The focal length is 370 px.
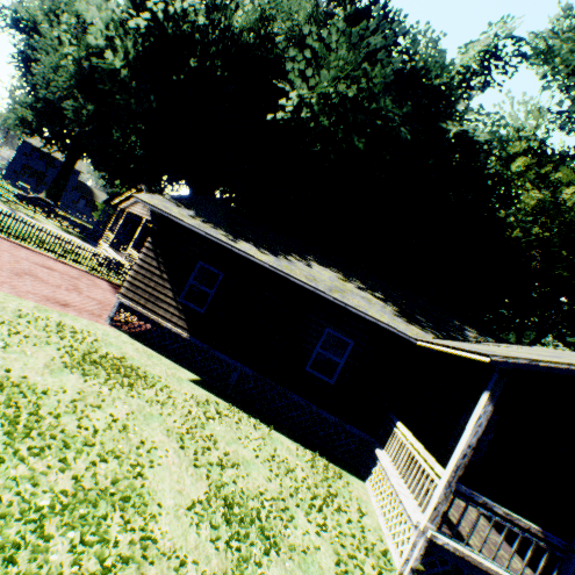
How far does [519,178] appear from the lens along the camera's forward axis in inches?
884

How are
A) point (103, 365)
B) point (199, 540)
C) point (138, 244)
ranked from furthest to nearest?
point (138, 244)
point (103, 365)
point (199, 540)

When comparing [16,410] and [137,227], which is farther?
[137,227]

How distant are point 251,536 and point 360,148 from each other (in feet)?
41.1

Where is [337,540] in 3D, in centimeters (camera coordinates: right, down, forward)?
(92, 487, 742)

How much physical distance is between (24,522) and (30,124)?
6210 cm

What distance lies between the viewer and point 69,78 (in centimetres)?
1877

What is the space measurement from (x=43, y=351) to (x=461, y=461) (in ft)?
30.3

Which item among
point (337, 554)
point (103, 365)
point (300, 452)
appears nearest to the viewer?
point (337, 554)

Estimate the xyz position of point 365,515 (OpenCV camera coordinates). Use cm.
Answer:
(181, 543, 923)

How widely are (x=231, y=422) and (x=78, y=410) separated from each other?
452cm

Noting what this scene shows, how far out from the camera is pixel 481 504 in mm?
11847

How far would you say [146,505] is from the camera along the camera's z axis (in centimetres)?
542

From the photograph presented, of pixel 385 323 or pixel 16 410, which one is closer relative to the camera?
pixel 16 410

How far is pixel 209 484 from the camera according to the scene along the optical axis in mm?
6820

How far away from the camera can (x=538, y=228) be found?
23.5 metres

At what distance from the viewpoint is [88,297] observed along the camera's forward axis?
49.4 feet

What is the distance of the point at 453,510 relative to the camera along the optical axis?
9.74m

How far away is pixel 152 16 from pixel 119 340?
41.6ft

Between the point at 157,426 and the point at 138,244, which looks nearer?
the point at 157,426

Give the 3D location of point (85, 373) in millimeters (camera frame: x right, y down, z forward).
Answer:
(-4685, 1977, 8284)

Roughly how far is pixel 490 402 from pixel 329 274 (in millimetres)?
7259

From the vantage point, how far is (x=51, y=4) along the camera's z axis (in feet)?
131
